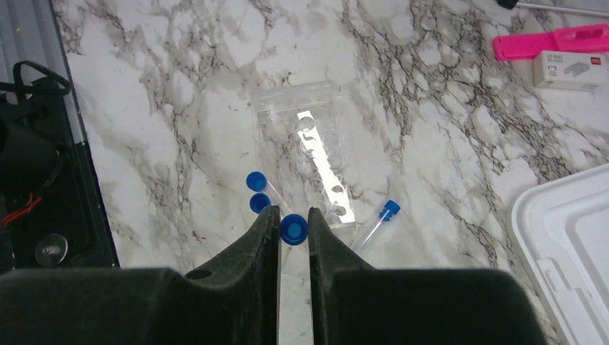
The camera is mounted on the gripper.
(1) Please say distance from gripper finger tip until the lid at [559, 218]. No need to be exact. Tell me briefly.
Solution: Roughly 24cm.
